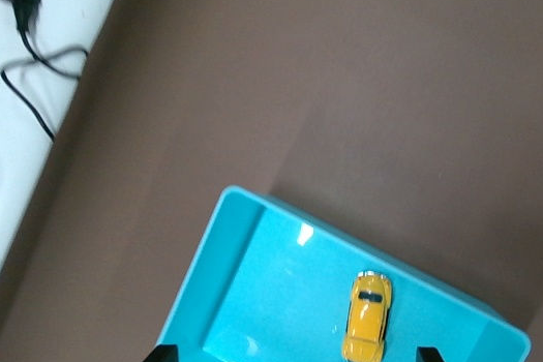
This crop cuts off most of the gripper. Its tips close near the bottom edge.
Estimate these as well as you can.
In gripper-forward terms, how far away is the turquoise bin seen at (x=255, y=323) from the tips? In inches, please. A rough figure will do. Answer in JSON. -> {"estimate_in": 13}
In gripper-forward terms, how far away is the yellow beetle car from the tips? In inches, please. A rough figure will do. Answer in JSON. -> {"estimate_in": 11}
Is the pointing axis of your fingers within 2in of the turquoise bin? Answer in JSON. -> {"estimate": false}
